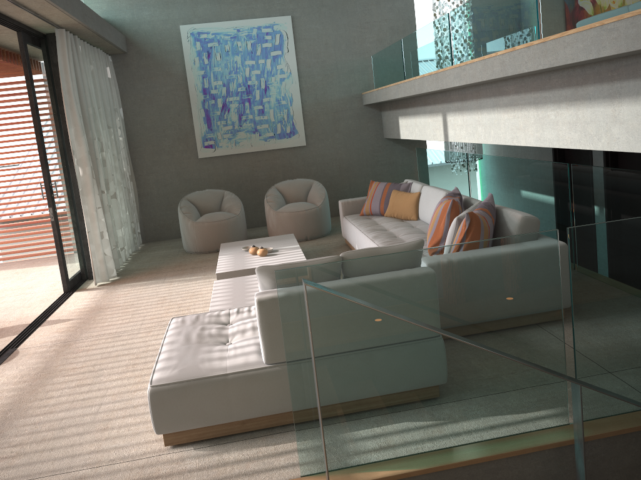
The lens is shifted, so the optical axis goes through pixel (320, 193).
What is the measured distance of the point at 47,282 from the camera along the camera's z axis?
698 centimetres

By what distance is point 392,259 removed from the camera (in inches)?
97.6

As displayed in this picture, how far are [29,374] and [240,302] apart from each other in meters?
1.61

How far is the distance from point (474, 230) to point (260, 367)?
1.86 meters

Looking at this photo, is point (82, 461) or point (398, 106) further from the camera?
point (398, 106)

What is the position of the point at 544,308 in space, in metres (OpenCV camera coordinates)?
(1.06, 0.54, 2.61)

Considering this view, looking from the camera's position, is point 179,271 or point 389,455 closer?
point 389,455

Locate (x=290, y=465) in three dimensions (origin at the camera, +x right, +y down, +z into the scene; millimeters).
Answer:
(-144, 1297, 2630)

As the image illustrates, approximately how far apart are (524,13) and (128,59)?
621 cm

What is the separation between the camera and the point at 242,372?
2.87 meters

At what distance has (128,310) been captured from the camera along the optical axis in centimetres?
536

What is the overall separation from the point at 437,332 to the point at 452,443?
706 millimetres

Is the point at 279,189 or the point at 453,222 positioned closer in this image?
the point at 453,222

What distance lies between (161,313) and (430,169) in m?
4.91

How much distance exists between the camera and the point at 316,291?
2446mm

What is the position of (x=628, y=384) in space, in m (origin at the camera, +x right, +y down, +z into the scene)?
(1.52, 0.94, 2.73)

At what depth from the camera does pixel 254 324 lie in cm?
342

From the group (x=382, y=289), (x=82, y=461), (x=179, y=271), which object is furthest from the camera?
(x=179, y=271)

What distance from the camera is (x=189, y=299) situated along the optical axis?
18.0 feet

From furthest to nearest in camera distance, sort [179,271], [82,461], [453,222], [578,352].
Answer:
[179,271] → [453,222] → [82,461] → [578,352]

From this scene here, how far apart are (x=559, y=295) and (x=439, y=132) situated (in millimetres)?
4144

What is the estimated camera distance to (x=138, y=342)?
176 inches

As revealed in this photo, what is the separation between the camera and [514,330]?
260 centimetres
